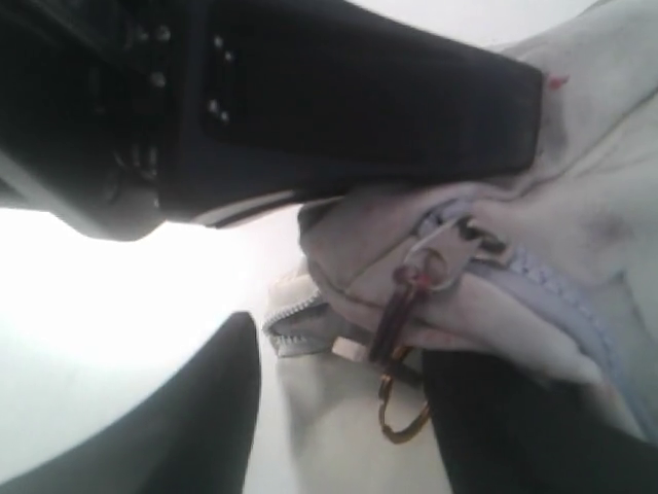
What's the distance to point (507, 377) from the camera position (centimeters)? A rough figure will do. 8cm.
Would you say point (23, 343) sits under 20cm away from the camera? Nope.
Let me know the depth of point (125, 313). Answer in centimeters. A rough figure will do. 34cm.
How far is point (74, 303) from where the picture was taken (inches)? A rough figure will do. 15in.
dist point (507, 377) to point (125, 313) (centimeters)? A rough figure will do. 31cm.
